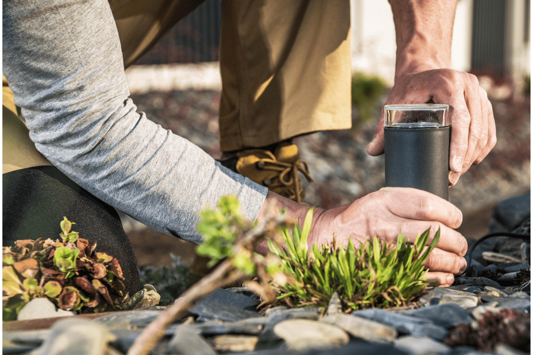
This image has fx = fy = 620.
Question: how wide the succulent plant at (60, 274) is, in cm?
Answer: 12.5

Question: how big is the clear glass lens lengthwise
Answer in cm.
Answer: 7.0

